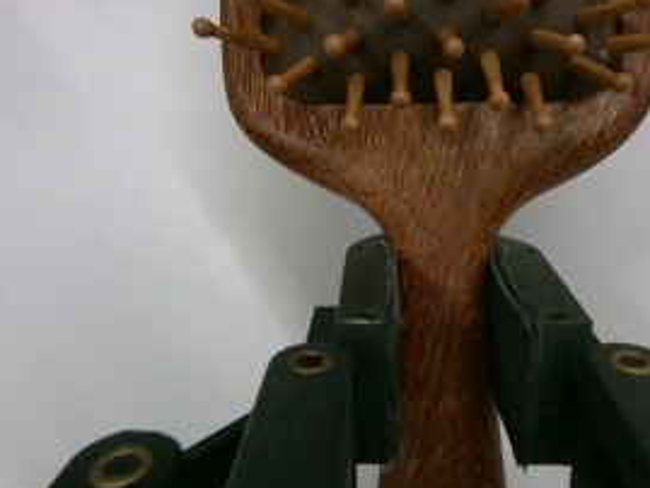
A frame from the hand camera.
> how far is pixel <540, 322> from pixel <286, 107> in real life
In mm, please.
That's roughly 51 mm.
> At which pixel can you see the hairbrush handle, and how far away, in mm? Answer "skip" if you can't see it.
<443, 320>, 81 mm
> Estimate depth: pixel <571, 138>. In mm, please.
Somewhere near 79 mm.
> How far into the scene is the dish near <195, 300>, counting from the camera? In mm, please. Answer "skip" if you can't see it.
skip
